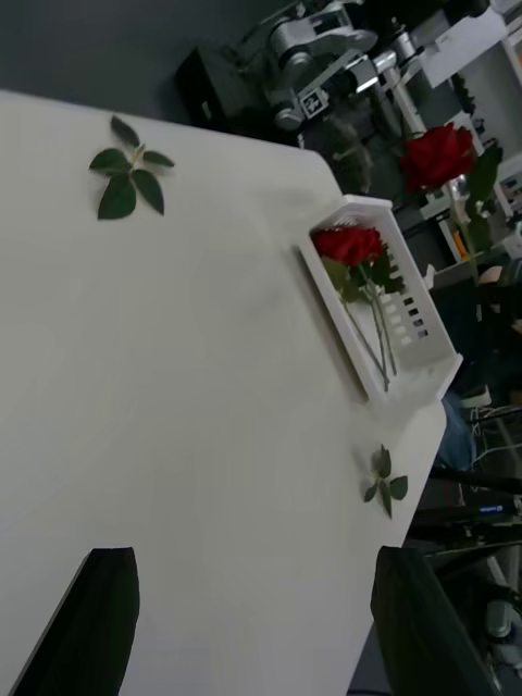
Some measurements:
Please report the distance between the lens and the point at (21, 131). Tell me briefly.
40.9 centimetres or so.
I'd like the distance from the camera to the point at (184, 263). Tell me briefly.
Roughly 52.0 centimetres.
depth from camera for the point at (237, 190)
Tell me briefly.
Approximately 67.1 centimetres.
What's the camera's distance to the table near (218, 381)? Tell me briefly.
Around 49.1 centimetres.
